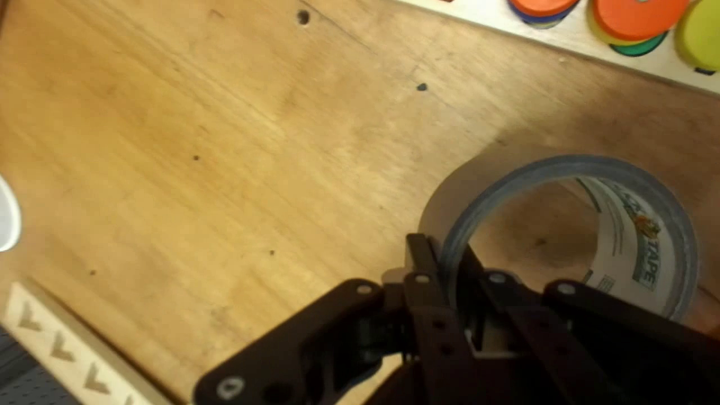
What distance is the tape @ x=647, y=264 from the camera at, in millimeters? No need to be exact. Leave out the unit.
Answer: 173
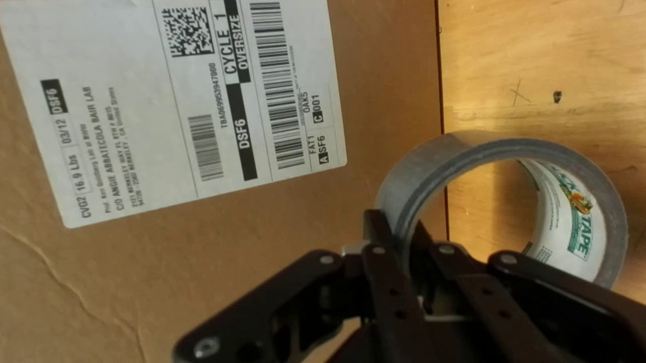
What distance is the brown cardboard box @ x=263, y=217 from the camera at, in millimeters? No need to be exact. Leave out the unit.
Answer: 212
